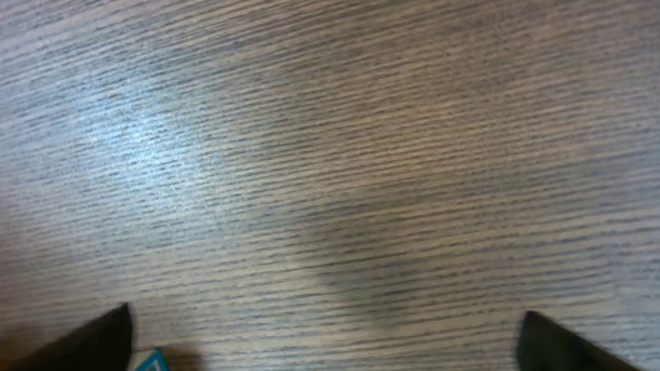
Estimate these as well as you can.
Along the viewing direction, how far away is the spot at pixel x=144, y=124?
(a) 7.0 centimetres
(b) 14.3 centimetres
(b) 14.3 centimetres
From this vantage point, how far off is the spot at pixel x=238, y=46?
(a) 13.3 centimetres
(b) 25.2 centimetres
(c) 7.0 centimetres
(a) 13.3 centimetres
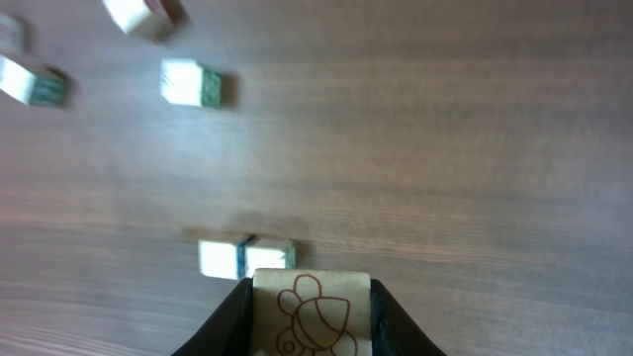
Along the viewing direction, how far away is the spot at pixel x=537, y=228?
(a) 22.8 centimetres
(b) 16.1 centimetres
(a) 22.8 centimetres
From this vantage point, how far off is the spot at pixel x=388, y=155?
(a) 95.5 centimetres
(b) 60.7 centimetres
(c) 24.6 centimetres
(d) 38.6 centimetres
(c) 24.6 centimetres
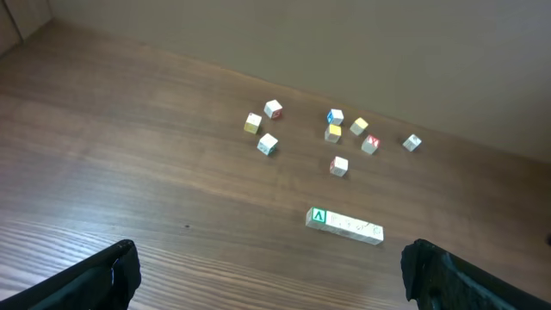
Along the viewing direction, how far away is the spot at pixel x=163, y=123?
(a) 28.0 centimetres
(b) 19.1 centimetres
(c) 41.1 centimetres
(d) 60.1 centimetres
(d) 60.1 centimetres
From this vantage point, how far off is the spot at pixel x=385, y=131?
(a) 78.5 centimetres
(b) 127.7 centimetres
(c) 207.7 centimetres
(a) 78.5 centimetres
